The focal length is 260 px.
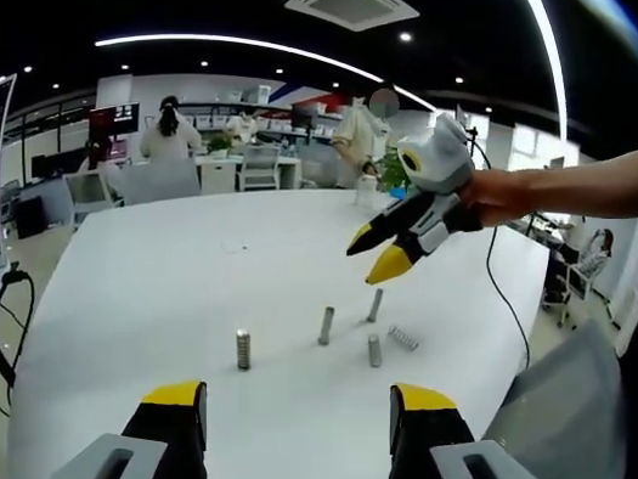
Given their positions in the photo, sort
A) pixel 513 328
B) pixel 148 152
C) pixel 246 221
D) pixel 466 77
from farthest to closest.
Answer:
pixel 466 77
pixel 148 152
pixel 246 221
pixel 513 328

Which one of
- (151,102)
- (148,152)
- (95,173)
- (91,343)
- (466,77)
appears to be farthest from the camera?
(151,102)

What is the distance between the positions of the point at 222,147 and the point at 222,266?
336.0cm

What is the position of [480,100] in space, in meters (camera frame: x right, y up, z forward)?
(3.405, 3.027, 4.040)

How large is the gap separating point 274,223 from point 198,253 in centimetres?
29.4

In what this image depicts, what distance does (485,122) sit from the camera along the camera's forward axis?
15.178 ft

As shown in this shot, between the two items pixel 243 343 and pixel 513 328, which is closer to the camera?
pixel 243 343

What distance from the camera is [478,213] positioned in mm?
265

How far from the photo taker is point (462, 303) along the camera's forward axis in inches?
18.93

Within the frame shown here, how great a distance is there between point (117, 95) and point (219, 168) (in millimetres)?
3939

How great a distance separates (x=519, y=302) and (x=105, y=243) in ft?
3.697

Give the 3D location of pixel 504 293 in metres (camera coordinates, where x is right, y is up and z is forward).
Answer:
(0.504, -0.127, 0.548)

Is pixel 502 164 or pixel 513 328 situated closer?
pixel 513 328

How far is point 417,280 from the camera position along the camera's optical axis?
556 mm

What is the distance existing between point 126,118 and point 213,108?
118.10 inches

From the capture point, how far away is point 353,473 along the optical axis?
16.3 centimetres

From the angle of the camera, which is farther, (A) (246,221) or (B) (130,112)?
(B) (130,112)

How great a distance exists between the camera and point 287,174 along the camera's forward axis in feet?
10.833

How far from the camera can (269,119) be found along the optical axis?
5303 millimetres

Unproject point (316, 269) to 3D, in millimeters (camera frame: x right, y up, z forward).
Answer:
(-5, -63, 538)

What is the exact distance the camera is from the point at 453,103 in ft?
16.680

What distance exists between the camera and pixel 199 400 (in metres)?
0.077

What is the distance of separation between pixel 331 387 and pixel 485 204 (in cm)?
28.2
